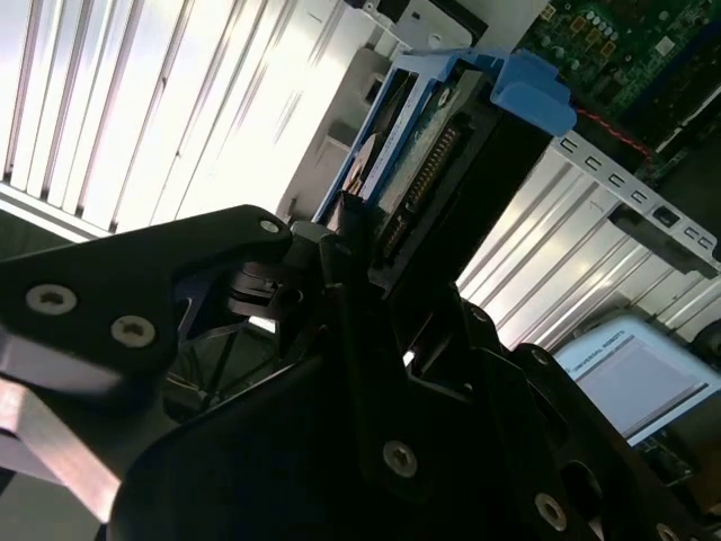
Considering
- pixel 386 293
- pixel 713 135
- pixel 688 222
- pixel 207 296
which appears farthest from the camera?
pixel 713 135

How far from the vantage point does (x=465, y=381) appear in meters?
0.10

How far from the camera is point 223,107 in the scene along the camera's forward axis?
0.45 m

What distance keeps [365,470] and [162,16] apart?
471 mm

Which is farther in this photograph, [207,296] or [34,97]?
[34,97]

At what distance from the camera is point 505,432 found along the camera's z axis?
7.9 cm

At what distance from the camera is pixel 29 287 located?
6.7cm

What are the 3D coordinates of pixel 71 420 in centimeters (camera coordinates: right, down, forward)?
(-4.1, 2.2, 6.3)

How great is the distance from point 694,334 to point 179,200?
2.220ft

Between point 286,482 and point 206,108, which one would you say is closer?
point 286,482

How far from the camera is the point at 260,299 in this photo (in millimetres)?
111

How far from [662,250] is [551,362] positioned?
313 millimetres

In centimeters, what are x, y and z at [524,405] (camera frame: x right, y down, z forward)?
(3.3, 2.7, 8.8)

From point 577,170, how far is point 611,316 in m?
0.20

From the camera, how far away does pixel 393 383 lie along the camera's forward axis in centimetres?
7.8

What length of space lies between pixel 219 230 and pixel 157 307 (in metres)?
0.03

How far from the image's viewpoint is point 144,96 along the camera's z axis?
0.45 meters

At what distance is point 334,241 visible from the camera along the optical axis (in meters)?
0.12

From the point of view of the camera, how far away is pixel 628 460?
3.60 inches

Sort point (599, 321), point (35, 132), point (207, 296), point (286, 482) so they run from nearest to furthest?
point (286, 482) → point (207, 296) → point (35, 132) → point (599, 321)

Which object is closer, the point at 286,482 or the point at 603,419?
the point at 286,482

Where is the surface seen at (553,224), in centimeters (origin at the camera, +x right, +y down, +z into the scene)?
(22.3, -5.0, 50.8)
